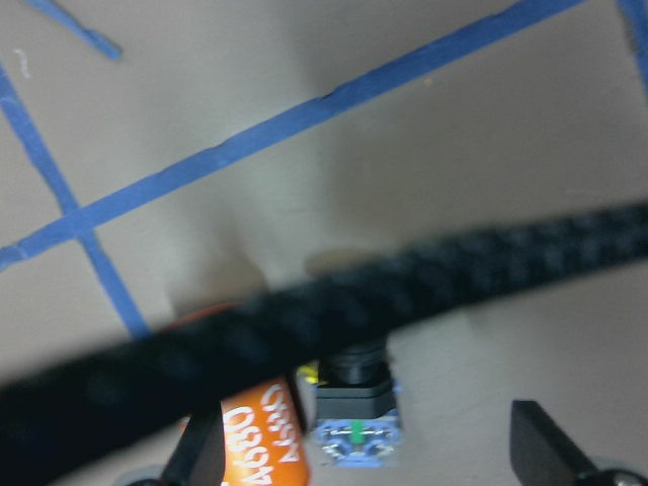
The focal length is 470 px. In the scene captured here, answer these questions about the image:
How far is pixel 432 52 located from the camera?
18.4 centimetres

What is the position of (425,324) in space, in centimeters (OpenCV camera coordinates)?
(4.4, 3.6, 21.1)

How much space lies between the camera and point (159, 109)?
19.5 cm

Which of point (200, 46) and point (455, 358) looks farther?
point (455, 358)

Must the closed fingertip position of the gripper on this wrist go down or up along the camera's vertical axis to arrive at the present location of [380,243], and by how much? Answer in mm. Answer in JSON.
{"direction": "up", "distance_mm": 58}

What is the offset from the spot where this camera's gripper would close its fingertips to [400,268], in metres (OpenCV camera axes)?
(0.020, -0.047, 0.045)

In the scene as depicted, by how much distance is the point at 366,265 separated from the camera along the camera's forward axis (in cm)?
20.6

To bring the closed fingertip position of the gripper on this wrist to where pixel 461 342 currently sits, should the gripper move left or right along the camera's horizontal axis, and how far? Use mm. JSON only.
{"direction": "right", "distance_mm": 48}

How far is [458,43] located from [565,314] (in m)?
0.123

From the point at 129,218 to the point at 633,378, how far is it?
0.235m

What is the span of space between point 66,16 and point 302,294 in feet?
0.492

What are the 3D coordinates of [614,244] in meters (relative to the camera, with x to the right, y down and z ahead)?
(0.120, 0.000, 0.197)

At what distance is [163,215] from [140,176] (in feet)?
0.062

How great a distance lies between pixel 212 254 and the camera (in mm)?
208

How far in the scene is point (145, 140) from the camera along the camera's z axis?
0.199m

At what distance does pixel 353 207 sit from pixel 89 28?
13.0 cm

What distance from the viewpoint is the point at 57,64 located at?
0.635ft

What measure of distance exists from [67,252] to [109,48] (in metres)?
0.091

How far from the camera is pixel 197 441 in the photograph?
123mm

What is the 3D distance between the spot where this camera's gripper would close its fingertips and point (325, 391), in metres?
0.035

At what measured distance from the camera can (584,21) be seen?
178 mm

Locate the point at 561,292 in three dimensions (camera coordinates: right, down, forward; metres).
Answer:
(0.101, 0.020, 0.203)

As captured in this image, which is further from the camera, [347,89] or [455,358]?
[455,358]

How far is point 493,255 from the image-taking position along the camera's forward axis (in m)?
0.201
